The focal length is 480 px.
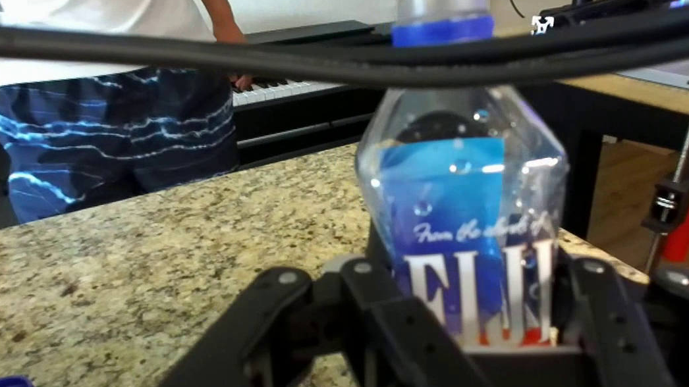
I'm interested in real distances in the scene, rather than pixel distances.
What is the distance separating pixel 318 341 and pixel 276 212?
0.966ft

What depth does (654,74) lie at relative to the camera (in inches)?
16.08

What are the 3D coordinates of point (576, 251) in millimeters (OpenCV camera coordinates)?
(161, 40, 326)

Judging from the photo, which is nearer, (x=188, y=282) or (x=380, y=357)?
(x=380, y=357)

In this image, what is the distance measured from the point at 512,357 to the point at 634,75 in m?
0.427

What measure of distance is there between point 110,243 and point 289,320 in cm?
32.3

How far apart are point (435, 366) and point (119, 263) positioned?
1.075 feet

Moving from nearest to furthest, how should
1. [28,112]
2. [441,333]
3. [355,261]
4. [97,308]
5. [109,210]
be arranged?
[441,333], [355,261], [97,308], [109,210], [28,112]

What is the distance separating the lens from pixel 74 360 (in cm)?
27.1

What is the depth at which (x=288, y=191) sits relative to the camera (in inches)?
17.35

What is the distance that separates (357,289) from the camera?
0.378 ft

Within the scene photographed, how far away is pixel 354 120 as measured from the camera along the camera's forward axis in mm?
1406

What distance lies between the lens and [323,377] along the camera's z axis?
0.253 metres

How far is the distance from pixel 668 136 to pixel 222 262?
39.2cm

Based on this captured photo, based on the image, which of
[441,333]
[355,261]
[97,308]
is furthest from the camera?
[97,308]

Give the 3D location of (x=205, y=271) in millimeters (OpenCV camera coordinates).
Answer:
(-96, 54, 340)

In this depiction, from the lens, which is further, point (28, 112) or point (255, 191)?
point (28, 112)

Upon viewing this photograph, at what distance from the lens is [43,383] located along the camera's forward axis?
0.258m

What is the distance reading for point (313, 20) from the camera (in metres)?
1.773

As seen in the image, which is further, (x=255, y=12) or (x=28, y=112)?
(x=255, y=12)

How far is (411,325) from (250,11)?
171.0cm

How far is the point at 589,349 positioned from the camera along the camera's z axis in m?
0.092

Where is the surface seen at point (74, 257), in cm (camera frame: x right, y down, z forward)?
(-20.2, 4.8, 37.1)
